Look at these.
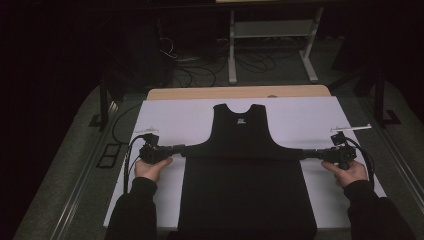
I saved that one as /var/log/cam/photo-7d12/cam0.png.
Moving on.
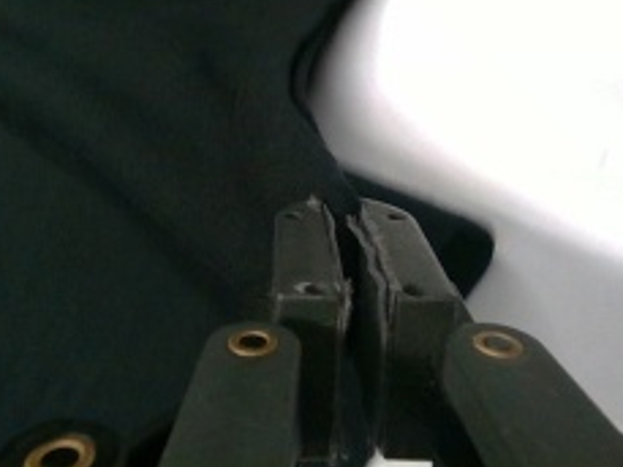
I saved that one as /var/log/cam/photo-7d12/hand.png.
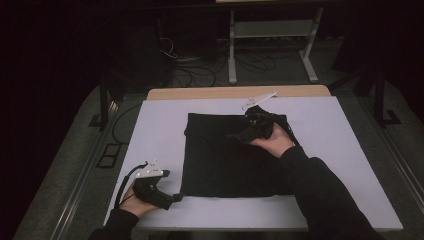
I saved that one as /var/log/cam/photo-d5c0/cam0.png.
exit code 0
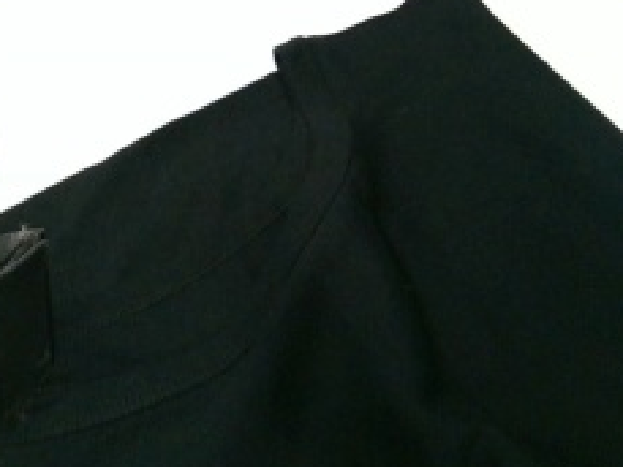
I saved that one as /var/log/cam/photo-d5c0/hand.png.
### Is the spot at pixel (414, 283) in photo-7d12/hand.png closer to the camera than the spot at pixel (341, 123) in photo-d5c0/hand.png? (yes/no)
Yes

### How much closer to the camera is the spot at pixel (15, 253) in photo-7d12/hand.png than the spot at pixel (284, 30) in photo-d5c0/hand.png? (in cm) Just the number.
6.1

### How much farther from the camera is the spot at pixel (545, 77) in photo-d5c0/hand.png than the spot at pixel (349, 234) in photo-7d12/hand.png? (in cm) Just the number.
16.7

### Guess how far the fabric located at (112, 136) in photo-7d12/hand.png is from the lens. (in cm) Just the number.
23.3

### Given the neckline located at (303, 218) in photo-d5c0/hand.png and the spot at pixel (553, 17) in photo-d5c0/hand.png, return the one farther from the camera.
spot at pixel (553, 17) in photo-d5c0/hand.png

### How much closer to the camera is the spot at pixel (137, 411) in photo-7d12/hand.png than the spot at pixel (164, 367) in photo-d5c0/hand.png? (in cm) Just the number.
3.3

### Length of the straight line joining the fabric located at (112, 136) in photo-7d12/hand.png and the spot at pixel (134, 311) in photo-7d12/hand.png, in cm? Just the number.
7.7

